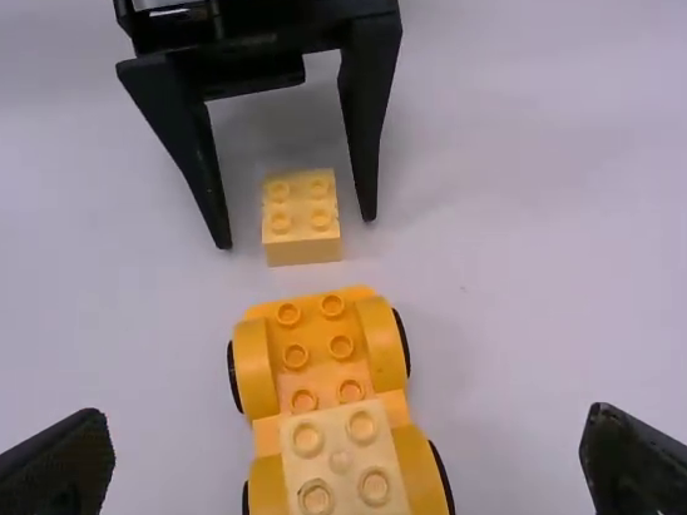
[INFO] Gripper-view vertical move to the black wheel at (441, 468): Down
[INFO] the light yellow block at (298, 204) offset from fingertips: 1.9 centimetres to the left, then 0.2 centimetres up, then 12.4 centimetres forward
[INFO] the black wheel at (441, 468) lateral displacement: 2.9 centimetres to the right
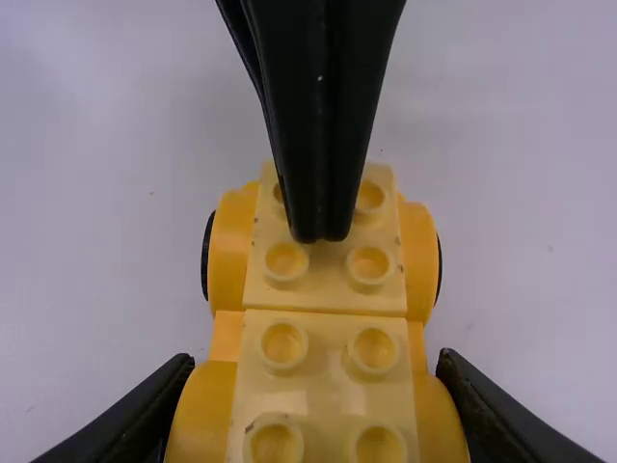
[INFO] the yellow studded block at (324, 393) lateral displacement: 0.2 centimetres to the right
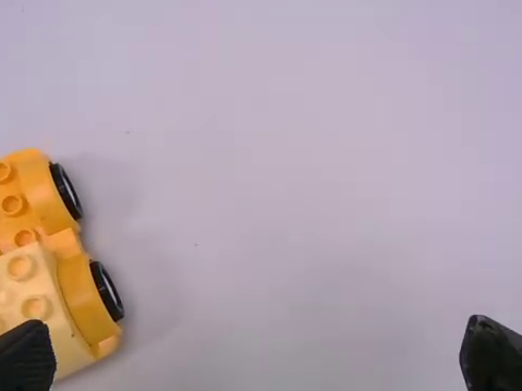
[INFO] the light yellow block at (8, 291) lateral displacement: 8.6 centimetres to the left
